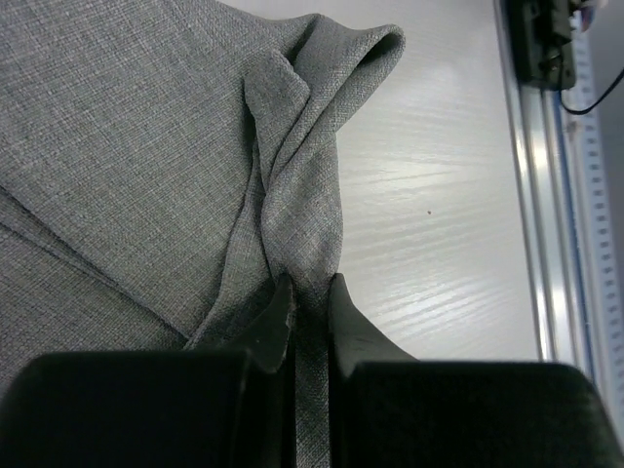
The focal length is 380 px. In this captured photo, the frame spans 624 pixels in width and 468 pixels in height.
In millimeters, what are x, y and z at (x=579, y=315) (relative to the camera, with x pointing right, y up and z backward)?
(194, -59, -280)

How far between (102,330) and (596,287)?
0.336 m

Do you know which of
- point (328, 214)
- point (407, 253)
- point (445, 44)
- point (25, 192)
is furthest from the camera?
point (445, 44)

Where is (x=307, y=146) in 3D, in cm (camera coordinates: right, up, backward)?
(-0.4, 3.3, -14.3)

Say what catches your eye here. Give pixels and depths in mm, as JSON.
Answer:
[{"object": "napkin", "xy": [292, 195], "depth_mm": 144}, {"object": "metal rail", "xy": [541, 195], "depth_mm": 262}]

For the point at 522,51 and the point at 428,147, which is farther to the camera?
the point at 522,51

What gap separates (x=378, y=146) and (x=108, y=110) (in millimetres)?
117

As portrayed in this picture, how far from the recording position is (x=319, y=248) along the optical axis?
0.140 meters

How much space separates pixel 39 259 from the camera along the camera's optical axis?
0.371ft

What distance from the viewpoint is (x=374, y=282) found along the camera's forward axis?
182 mm

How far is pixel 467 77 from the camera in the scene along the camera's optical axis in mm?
230

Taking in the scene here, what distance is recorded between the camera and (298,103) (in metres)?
0.139

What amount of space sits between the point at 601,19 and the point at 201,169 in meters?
0.365

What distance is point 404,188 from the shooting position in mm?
195

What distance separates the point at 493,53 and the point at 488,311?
0.544 ft

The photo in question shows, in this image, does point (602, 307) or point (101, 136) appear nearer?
point (101, 136)

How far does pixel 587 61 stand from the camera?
316 mm

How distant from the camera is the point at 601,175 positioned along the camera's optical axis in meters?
0.309
